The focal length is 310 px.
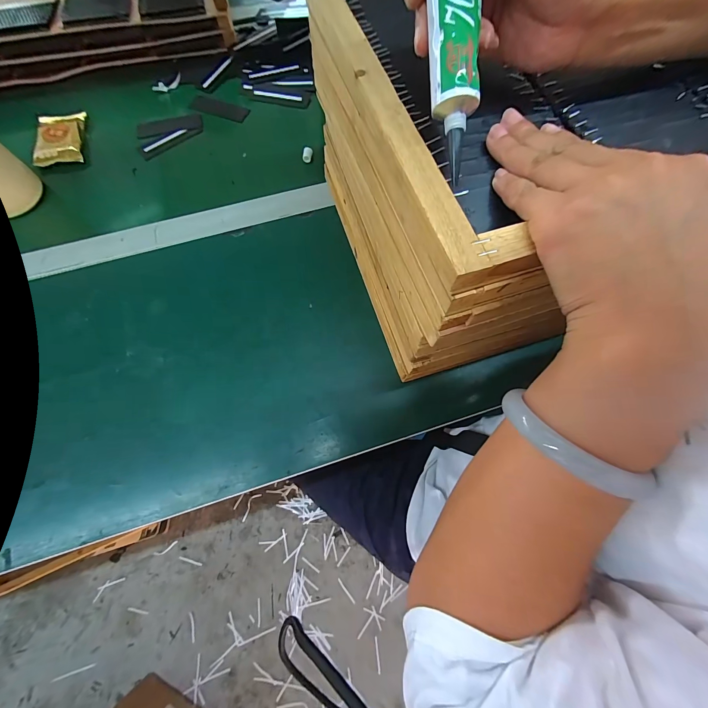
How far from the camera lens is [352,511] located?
454 millimetres

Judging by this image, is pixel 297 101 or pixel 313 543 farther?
pixel 313 543

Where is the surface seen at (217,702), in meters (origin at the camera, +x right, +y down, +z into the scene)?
(-0.355, 0.905, 0.810)

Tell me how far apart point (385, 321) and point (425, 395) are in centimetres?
8.4

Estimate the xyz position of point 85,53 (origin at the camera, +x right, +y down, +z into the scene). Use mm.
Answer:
(-418, -468, 484)

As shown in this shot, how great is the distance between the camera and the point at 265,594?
2.942 ft

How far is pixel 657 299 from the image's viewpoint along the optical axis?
0.118m

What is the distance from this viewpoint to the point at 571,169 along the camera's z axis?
0.149 m

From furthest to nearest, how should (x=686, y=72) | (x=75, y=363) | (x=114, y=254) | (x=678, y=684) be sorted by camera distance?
(x=114, y=254), (x=75, y=363), (x=686, y=72), (x=678, y=684)

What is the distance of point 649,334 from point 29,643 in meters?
1.492

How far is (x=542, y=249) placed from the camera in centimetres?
14.5

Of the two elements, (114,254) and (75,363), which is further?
(114,254)

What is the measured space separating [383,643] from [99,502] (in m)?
0.924

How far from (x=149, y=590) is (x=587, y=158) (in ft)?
4.225

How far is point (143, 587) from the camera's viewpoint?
0.900m

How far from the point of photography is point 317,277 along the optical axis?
0.365 m

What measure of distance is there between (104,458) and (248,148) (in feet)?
1.397

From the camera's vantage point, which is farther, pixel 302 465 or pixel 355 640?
pixel 355 640

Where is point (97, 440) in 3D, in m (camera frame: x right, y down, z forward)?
(-0.245, 0.082, 0.298)

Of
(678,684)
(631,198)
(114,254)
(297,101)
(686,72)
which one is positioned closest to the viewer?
(678,684)

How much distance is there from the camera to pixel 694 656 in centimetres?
9.5

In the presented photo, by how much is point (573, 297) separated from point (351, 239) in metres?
0.268

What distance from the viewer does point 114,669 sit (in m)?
0.839
